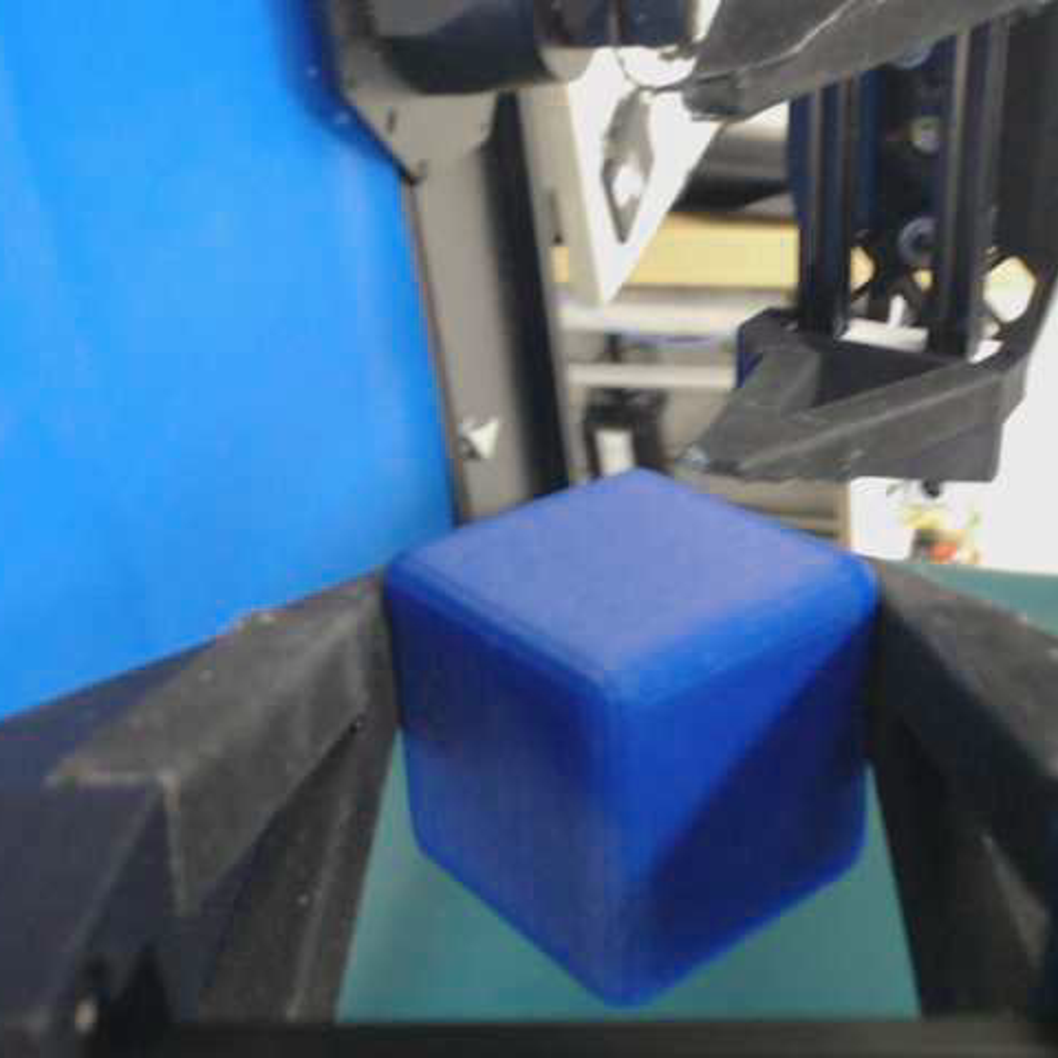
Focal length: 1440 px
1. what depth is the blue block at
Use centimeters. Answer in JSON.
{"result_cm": 12.8}
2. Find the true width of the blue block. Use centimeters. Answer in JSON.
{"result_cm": 4.8}
